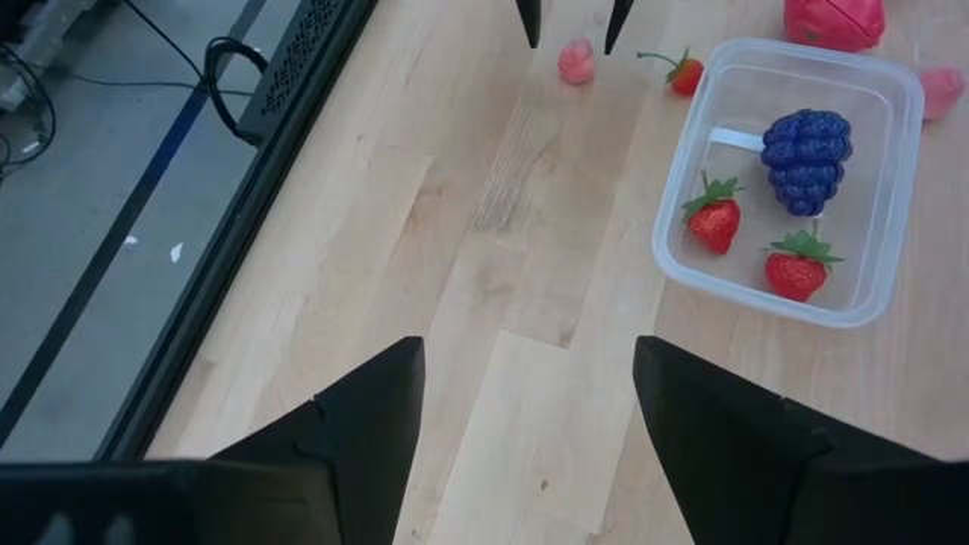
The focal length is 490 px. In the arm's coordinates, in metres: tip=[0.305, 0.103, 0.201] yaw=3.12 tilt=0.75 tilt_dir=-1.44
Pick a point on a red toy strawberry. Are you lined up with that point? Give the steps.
Red toy strawberry: pixel (712, 217)
Spot straight below the gripper: (553, 436)
Error right in the picture ≈ 0.105 m
Error up in the picture ≈ 0.125 m
Picture right, in the arm's axes = (cos(yaw), sin(yaw)) = (cos(3.12), sin(3.12)) = (-1.000, 0.022)
Picture up, in the arm's axes = (-sin(yaw), cos(yaw)) = (-0.022, -1.000)
Move = error right × picture right + error up × picture up = 0.105 × (-1.000, 0.022) + 0.125 × (-0.022, -1.000) = (-0.108, -0.123) m
Target = tip + move = (0.305, 0.103) + (-0.108, -0.123) = (0.197, -0.020) m
Distance to move = √((-0.108)² + (-0.123)²) = 0.164 m
Lined up (within 0.02 m)? 0.164 ≥ 0.02, so no
